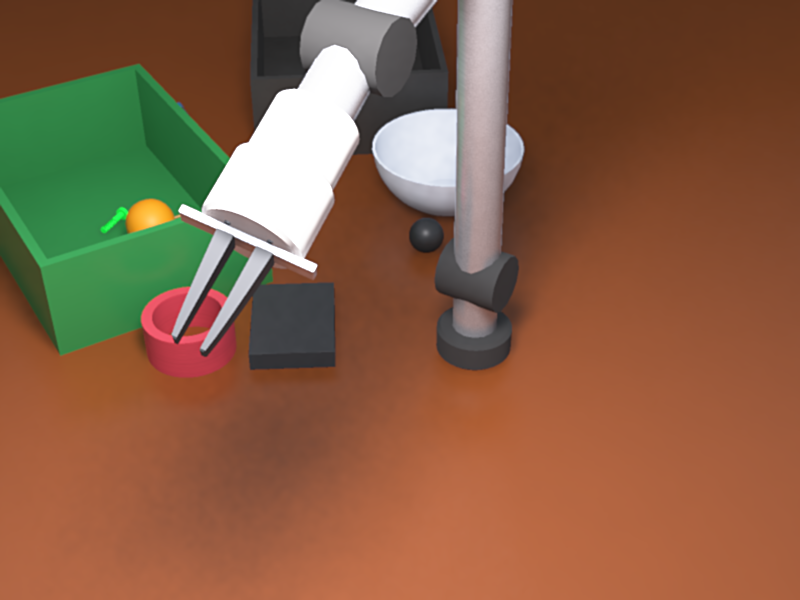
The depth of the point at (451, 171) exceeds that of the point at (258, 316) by 0.27 m.
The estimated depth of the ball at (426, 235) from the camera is 1.45 m.
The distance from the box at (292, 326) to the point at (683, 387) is 0.43 m.
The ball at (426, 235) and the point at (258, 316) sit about 0.24 m from each other.
